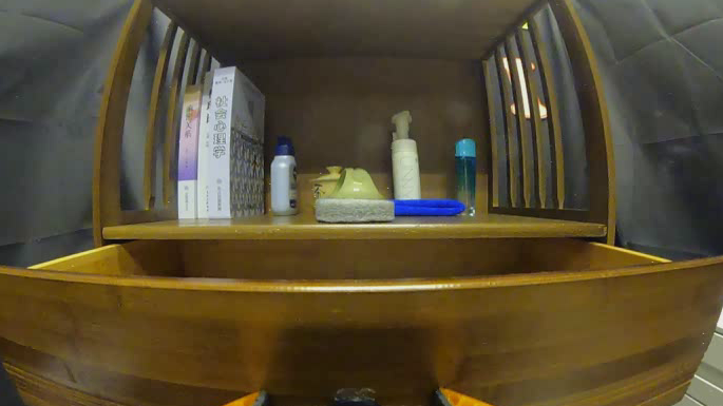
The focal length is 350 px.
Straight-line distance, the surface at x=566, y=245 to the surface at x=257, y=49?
62.2 cm
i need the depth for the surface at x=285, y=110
64.0 cm
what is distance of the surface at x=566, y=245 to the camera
32.9 cm
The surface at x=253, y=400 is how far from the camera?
12.1 cm
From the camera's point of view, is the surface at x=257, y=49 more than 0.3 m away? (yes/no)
Yes
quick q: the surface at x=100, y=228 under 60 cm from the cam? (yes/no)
Yes
